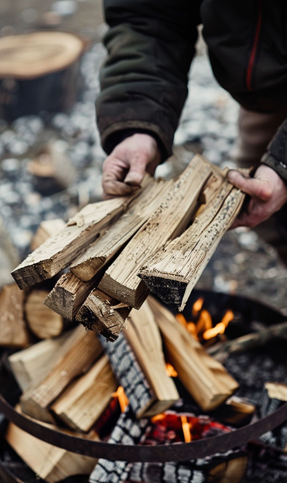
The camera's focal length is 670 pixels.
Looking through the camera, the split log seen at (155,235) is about 39 in away.
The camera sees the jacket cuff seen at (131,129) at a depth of 48 in.
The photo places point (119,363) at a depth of 44 in.
